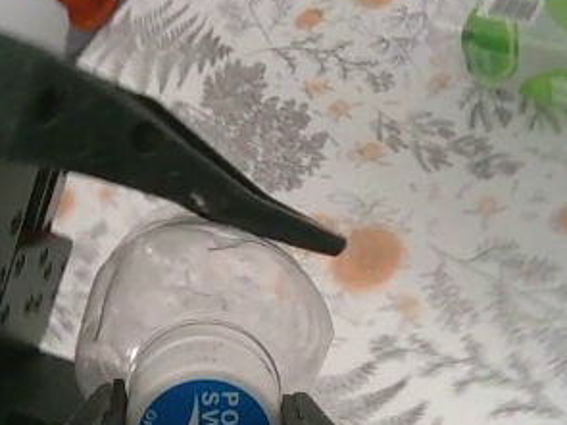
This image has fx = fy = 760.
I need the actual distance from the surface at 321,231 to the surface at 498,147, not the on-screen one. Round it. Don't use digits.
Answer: twenty-nine centimetres
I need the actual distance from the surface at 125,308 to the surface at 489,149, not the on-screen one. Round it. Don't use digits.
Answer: thirty-five centimetres
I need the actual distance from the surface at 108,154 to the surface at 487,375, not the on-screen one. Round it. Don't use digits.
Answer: thirty-one centimetres
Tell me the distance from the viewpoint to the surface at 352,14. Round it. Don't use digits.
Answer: fifty-nine centimetres
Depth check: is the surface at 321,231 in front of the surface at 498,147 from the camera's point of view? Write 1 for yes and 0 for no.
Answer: 1
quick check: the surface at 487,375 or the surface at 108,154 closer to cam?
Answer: the surface at 108,154
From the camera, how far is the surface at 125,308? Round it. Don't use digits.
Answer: eighteen centimetres
